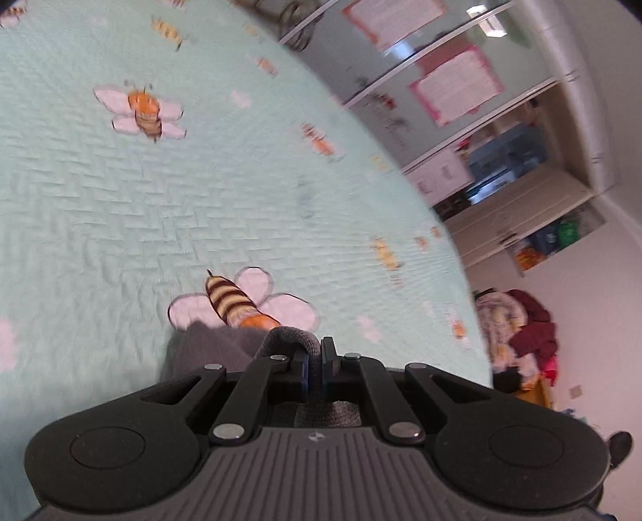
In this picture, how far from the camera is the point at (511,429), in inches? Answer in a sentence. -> The point at (511,429) is at a depth of 2.0 in.
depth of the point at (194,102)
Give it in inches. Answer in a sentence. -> Relative to the camera, the point at (194,102) sits at a depth of 14.6 in.
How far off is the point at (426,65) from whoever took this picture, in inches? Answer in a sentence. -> The z-distance from the camera to the point at (426,65) is 61.5 in.
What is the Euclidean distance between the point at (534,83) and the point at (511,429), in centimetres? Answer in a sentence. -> The point at (534,83) and the point at (511,429) are 251.2 cm apart.
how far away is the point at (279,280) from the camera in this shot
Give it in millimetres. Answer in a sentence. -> Looking through the camera, the point at (279,280) is about 354 mm away.
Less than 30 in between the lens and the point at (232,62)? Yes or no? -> yes
